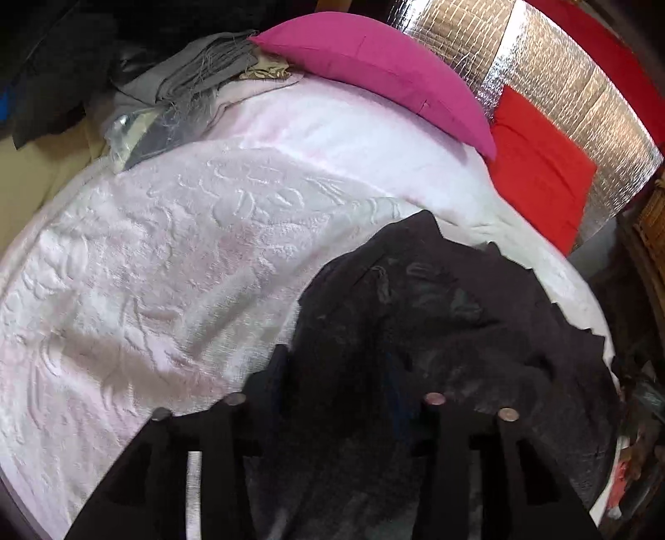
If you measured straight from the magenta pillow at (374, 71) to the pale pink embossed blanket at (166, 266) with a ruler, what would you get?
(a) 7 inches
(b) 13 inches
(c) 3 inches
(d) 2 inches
(b) 13 inches
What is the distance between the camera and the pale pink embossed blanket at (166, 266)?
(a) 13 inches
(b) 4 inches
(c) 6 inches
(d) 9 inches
(c) 6 inches
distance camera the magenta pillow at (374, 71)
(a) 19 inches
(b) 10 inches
(b) 10 inches
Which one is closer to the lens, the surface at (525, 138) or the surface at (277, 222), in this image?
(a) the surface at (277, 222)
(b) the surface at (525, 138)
(a) the surface at (277, 222)
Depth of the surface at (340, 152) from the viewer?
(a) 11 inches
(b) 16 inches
(a) 11 inches
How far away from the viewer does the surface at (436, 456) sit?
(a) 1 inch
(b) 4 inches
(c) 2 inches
(c) 2 inches
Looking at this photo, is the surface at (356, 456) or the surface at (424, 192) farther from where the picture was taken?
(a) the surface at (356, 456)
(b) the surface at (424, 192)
(b) the surface at (424, 192)
